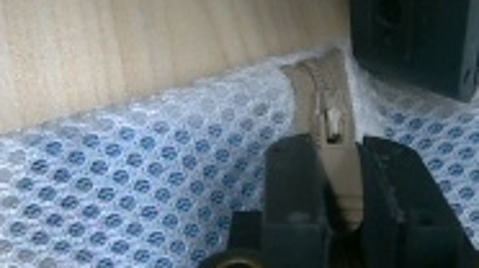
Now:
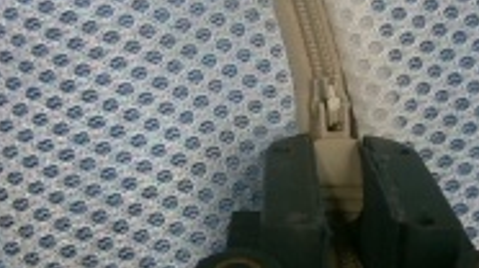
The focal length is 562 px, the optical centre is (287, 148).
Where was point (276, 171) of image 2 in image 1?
on the gripper
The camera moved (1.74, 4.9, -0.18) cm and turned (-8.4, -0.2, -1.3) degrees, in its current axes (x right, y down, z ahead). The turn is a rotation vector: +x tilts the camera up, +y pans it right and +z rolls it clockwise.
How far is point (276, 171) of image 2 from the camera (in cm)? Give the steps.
Match in image 1: it moves with the camera, so can't triangulate
Depth ≈ 8.1 cm
